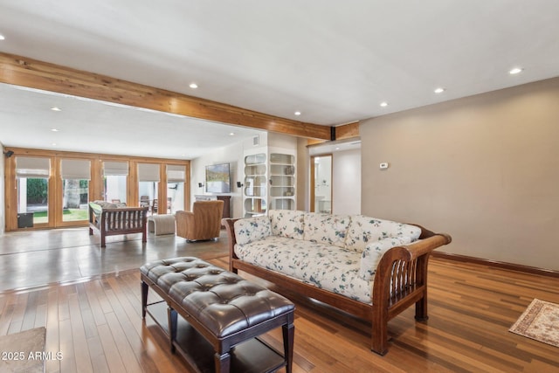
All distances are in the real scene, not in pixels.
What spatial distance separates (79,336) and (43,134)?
609 centimetres

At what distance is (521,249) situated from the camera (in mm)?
3578

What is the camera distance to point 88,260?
418cm

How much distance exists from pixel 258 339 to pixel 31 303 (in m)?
2.42

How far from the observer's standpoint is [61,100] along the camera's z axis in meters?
3.86

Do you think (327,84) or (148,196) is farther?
(148,196)

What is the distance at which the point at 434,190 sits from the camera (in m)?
4.33

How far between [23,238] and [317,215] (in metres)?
7.22

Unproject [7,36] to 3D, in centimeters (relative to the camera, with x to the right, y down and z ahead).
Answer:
(-233, -129, 229)

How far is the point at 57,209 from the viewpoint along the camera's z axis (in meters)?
8.41

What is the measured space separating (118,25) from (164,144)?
5.61m

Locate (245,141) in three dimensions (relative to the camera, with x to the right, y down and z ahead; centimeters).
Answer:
(-87, -118, 693)

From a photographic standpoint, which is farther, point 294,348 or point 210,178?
point 210,178

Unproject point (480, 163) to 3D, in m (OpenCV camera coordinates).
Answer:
(2.92, -0.33, 3.88)

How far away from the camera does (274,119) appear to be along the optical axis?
4.98 m

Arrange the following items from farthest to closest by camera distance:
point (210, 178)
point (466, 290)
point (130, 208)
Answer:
point (210, 178) > point (130, 208) > point (466, 290)

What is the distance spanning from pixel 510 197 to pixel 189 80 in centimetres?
452

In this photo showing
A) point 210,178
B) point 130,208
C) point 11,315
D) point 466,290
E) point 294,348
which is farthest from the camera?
point 210,178

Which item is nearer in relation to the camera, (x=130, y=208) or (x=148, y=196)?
(x=130, y=208)

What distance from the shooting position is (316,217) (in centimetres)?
323

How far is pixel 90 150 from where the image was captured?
8.48 m

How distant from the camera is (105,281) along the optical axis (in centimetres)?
327

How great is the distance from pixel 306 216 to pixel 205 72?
2.07 metres
